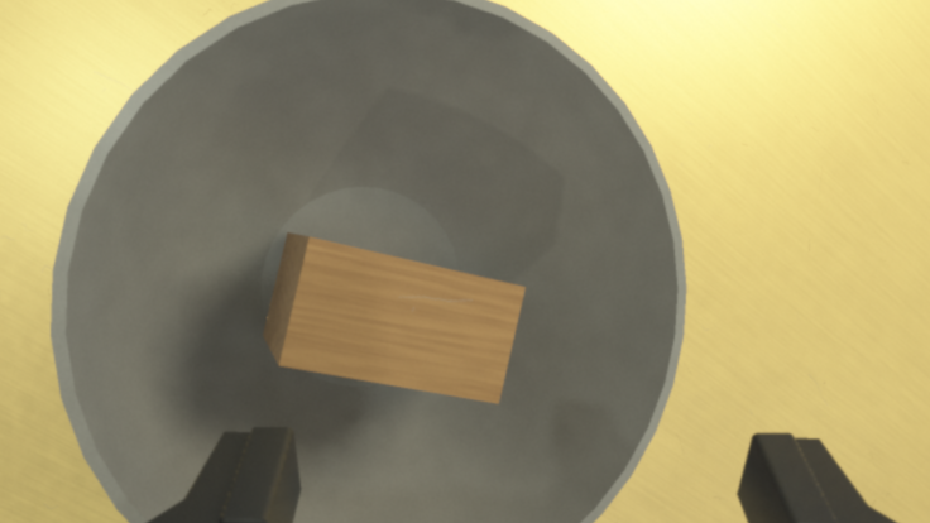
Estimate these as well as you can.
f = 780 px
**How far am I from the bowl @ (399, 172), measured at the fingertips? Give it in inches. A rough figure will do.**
Approximately 6 in

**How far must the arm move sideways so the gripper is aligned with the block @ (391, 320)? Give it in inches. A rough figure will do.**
Left: 1 in

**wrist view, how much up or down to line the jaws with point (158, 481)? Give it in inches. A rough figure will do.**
Down: 2 in

